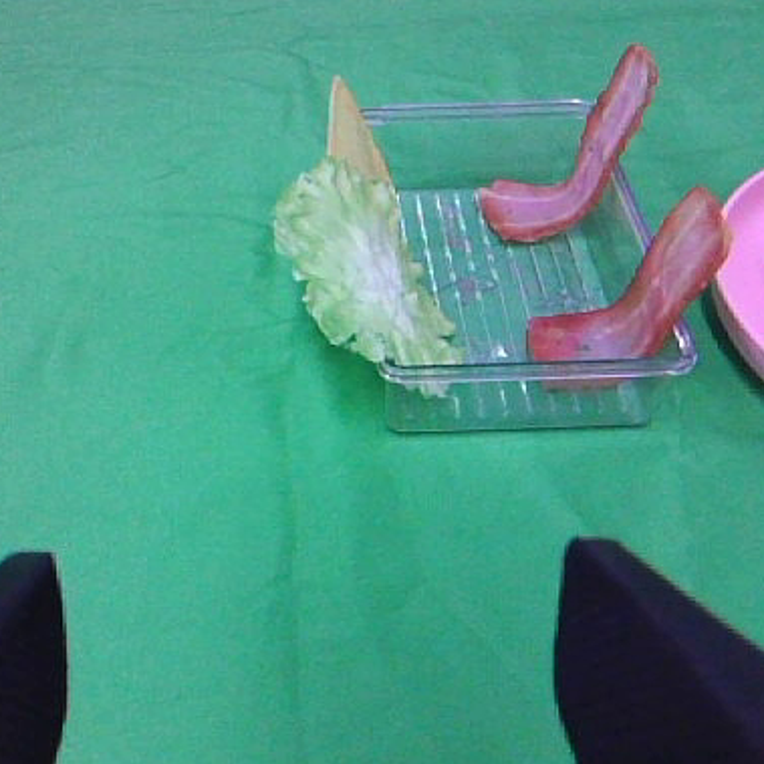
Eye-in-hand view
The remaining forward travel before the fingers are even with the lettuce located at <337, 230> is 33.0 centimeters.
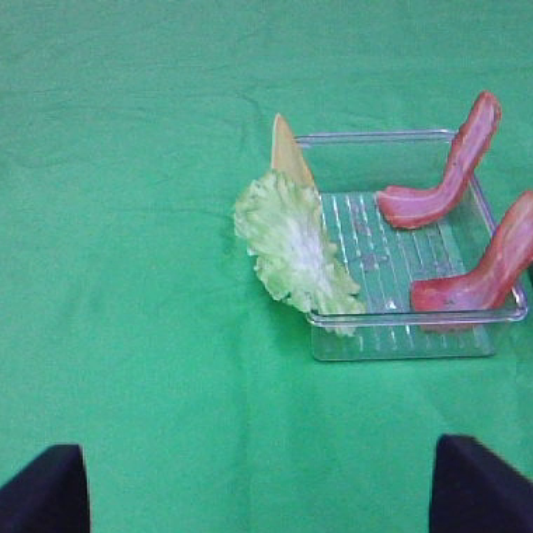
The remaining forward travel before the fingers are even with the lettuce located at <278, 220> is 33.0 centimeters.
